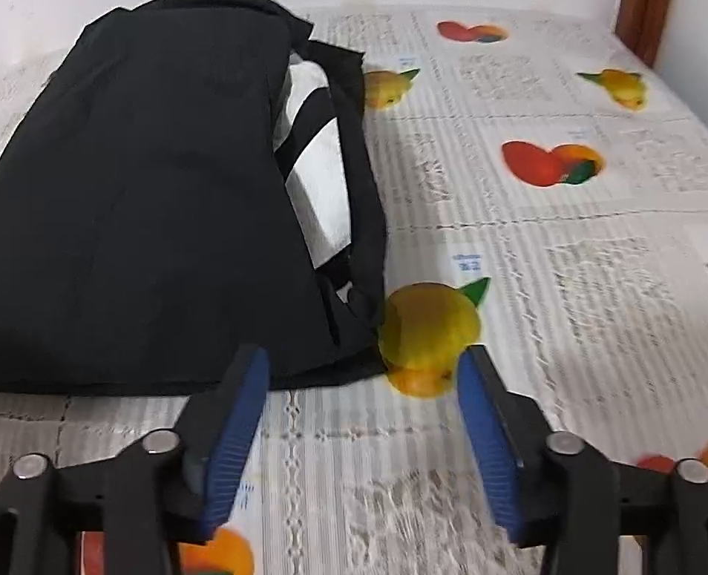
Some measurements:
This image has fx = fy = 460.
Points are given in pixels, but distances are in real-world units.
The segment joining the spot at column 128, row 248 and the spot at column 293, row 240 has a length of eight centimetres.
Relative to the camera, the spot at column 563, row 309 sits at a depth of twenty-three centimetres.
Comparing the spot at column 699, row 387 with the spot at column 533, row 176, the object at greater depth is the spot at column 533, row 176.
